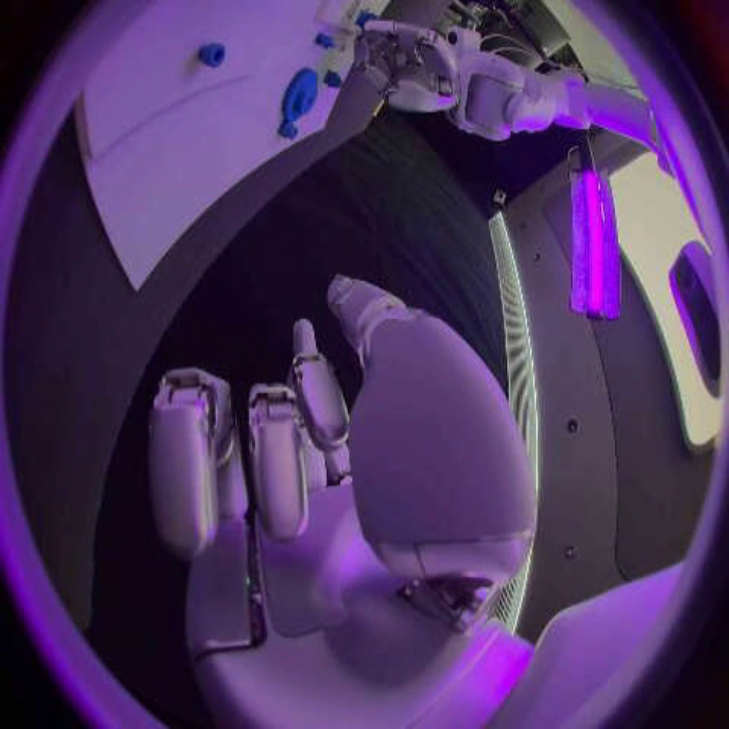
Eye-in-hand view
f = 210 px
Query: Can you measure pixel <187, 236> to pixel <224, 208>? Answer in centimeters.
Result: 6.2 cm
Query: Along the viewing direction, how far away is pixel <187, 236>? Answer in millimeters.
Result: 157 mm
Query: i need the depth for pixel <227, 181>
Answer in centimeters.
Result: 16.7 cm
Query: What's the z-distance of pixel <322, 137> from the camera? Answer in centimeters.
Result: 33.3 cm
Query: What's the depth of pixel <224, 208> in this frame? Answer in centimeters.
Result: 19.6 cm
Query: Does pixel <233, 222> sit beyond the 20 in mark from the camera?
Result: no
